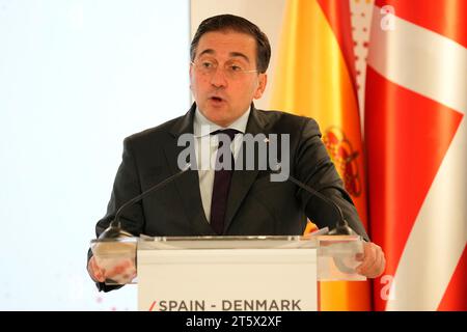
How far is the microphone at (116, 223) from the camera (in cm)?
517.2
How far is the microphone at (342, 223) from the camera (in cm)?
519.0
